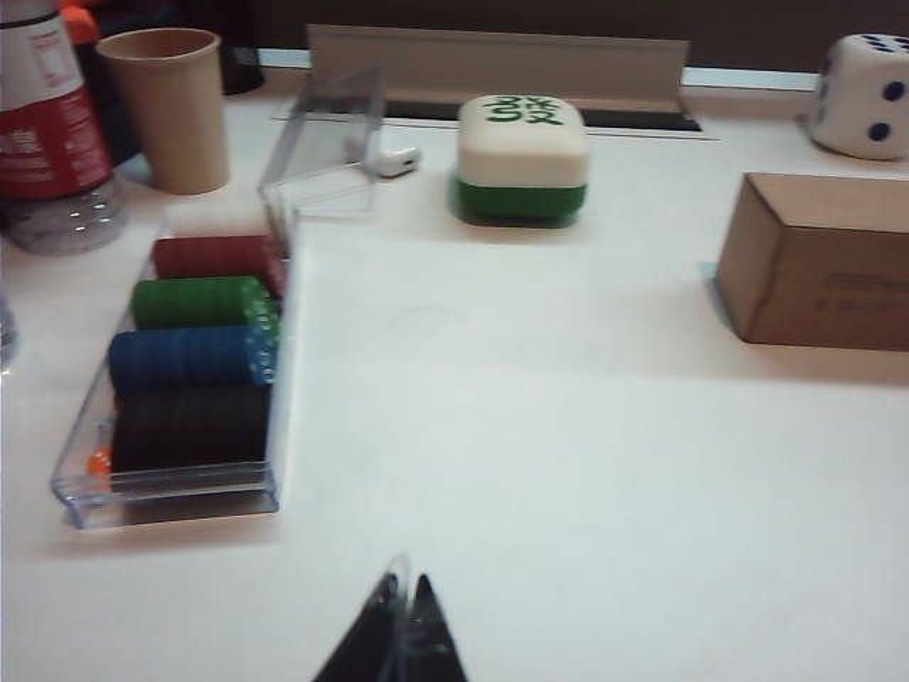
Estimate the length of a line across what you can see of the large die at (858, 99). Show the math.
True span ≈ 10.1 cm
Edges: (858, 34), (858, 157)
Span in pixels = 157 − 34 = 123 px
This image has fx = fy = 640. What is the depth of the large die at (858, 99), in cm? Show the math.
Distance = focal length × true span / span in pixels = 640 × 10.1 / 123 = 52.6 cm
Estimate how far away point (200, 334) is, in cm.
26.6
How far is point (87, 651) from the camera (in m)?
0.21
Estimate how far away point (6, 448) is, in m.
0.27
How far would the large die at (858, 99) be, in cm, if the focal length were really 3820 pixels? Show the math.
Distance = focal length × true span / span in pixels = 3820 × 10.1 / 123 = 313.7 cm
